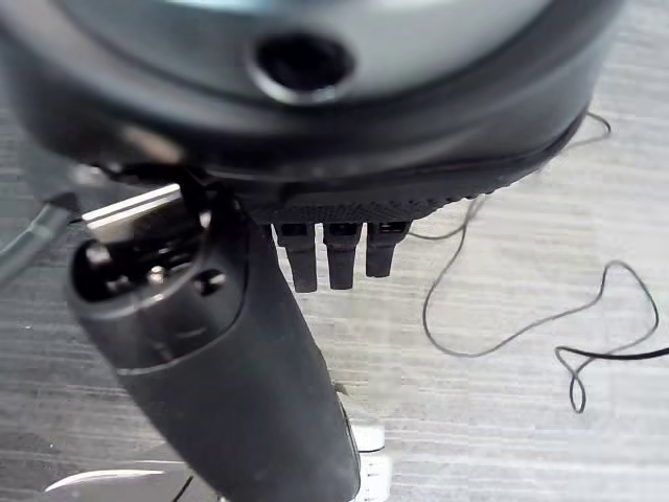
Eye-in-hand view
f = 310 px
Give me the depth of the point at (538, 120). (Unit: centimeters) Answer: 6.2 centimeters
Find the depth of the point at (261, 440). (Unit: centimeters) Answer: 8.7 centimeters
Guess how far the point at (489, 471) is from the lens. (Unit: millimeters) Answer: 599 millimeters
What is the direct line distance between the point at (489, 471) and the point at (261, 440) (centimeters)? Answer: 69.6 centimeters
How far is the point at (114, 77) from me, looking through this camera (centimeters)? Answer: 4.8 centimeters
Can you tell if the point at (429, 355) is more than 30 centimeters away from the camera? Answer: Yes
